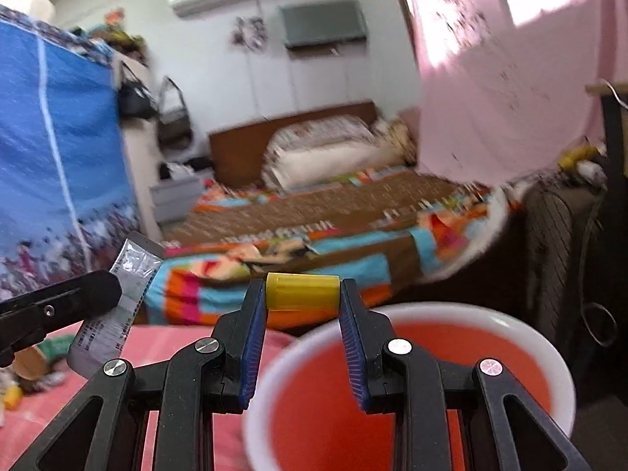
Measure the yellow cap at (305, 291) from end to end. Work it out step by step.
Actual span ≈ 2.8 cm
Opposite edges: (266, 291), (339, 292)
Span in the image = √((339 − 266)² + (292 − 291)²) = 73 px
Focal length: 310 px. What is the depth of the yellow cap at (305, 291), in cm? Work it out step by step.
Depth = focal length × actual span / span in the image = 310 × 2.8 / 73 = 11.9 cm
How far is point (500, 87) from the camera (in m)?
0.95
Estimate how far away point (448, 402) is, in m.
0.06
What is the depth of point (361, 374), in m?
0.07
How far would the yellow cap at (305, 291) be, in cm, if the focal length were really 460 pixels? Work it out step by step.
Depth = focal length × actual span / span in the image = 460 × 2.8 / 73 = 17.6 cm
